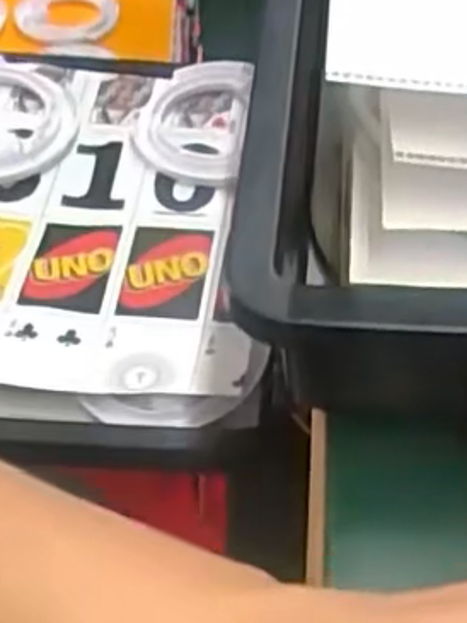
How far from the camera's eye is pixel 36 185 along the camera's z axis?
72.8 centimetres

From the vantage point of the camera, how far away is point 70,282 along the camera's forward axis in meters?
0.676

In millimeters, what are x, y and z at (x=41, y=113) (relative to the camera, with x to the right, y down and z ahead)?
(-151, -157, 776)

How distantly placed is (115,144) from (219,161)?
0.089m

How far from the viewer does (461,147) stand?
0.851 ft

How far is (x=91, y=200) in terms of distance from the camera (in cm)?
72.8

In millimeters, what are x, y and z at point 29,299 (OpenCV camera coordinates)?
(-137, -9, 667)

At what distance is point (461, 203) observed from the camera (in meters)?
0.272

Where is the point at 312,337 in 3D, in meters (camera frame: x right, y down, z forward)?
(0.024, 0.007, 0.284)

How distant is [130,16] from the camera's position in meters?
1.381

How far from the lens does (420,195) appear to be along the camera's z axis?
0.889ft

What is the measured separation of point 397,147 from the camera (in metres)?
0.261

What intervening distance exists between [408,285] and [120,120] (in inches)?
20.50

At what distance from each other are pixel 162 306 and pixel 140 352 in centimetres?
3.8

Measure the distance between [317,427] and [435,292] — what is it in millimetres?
82

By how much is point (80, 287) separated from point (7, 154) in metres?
0.134

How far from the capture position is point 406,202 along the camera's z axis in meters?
0.273
